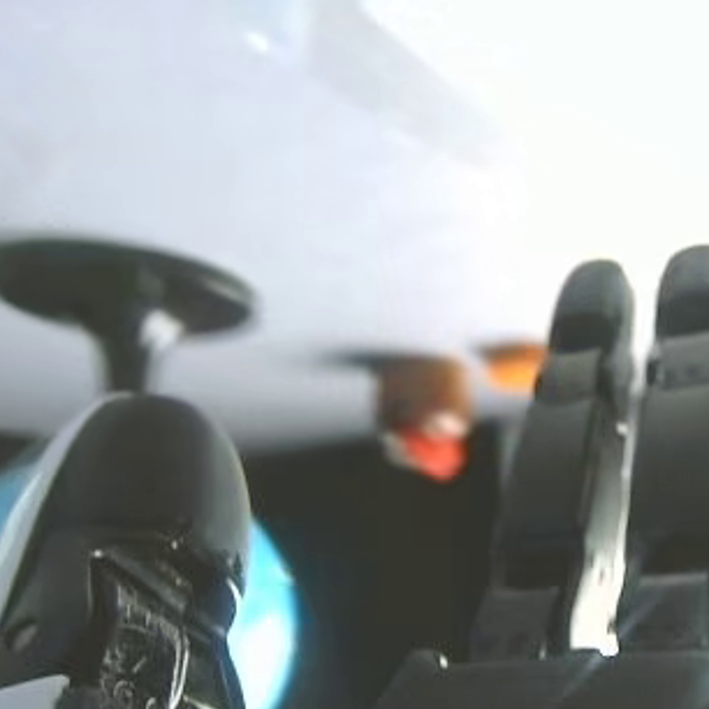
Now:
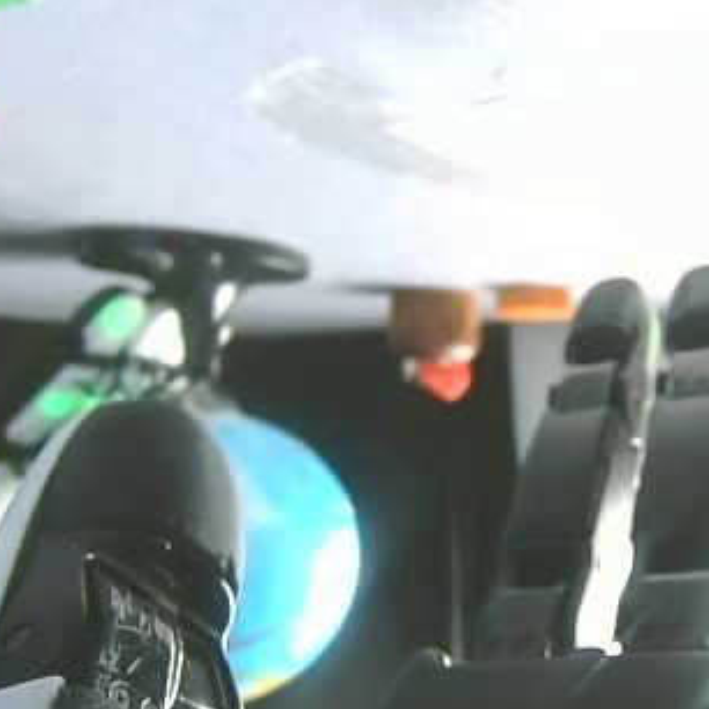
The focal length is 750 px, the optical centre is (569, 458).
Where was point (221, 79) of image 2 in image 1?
out of view
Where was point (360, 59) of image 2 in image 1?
out of view
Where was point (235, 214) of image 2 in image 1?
[188, 209]
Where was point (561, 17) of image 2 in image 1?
out of view
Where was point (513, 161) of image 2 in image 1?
[451, 89]
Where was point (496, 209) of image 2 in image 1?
[458, 191]
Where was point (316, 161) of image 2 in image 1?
[240, 97]
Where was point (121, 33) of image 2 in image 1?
out of view
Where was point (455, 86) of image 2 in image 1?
out of view
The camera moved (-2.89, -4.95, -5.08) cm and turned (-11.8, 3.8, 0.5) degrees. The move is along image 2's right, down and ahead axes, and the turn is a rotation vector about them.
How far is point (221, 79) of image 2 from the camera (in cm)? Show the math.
Same point in image 1: out of view, so can't triangulate
Estimated depth: about 17.1 cm
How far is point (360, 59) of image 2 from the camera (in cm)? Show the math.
Same point in image 1: out of view, so can't triangulate
Estimated depth: about 16.3 cm
